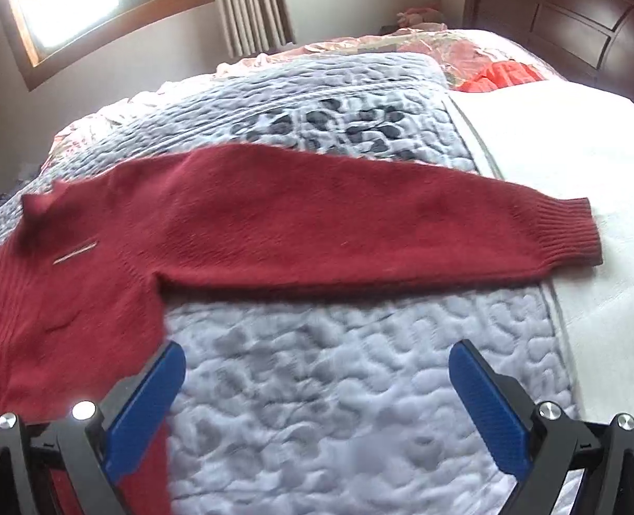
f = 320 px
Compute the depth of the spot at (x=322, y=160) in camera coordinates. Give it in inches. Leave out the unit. 11.9
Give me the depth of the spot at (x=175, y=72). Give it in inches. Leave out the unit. 66.2
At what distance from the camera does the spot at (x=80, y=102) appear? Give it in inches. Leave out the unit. 63.1
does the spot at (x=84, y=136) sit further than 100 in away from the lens nope
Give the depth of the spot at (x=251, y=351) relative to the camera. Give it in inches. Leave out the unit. 8.3
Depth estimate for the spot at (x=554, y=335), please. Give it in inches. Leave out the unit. 8.1
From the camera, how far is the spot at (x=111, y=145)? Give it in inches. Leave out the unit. 15.2
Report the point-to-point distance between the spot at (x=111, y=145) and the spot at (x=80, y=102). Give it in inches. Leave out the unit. 79.4
